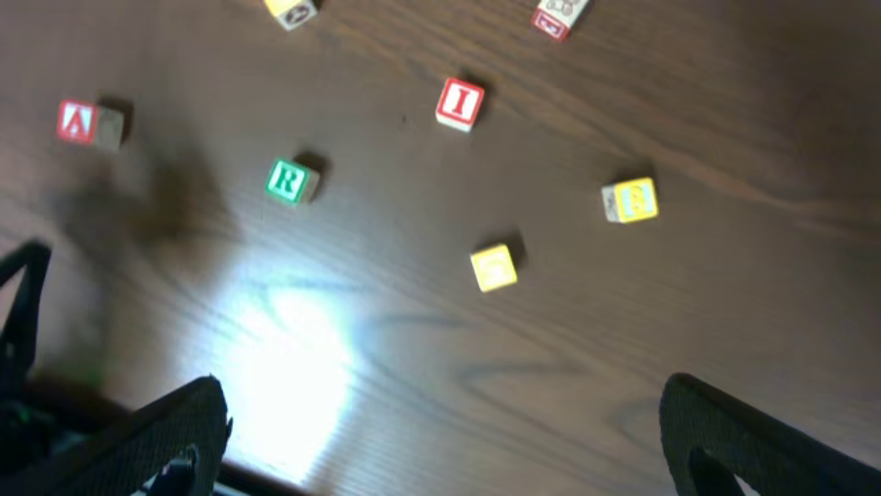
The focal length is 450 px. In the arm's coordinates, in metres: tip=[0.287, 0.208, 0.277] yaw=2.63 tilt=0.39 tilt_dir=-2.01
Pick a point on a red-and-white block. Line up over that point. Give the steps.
Red-and-white block: pixel (460, 102)
Where the gripper would land: (448, 273)
Offset right in the image ≈ 0.009 m
Offset up in the image ≈ 0.135 m
Image right, in the arm's axes = (cos(yaw), sin(yaw)) = (cos(2.63), sin(2.63)) = (-0.872, 0.490)
Image up, in the arm's axes = (-sin(yaw), cos(yaw)) = (-0.490, -0.872)
Move = offset right · image right + offset up · image up = 0.009 · (-0.872, 0.490) + 0.135 · (-0.490, -0.872) = (-0.074, -0.113) m
Goal = tip + move = (0.287, 0.208) + (-0.074, -0.113) = (0.213, 0.095) m
Distance to move = √((-0.074)² + (-0.113)²) = 0.135 m
Lined up already (within 0.02 m)? 0.135 ≥ 0.02, so no
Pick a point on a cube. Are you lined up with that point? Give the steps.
Cube: pixel (292, 185)
Where the gripper would land: (448, 273)
Offset right in the image ≈ -0.123 m
Offset up in the image ≈ 0.072 m
Image right, in the arm's axes = (cos(yaw), sin(yaw)) = (cos(2.63), sin(2.63)) = (-0.872, 0.490)
Image up, in the arm's axes = (-sin(yaw), cos(yaw)) = (-0.490, -0.872)
Move = offset right · image right + offset up · image up = -0.123 · (-0.872, 0.490) + 0.072 · (-0.490, -0.872) = (0.072, -0.123) m
Goal = tip + move = (0.287, 0.208) + (0.072, -0.123) = (0.359, 0.085) m
Distance to move = √(0.072² + (-0.123)²) = 0.143 m
Lined up (within 0.02 m)? 0.143 ≥ 0.02, so no
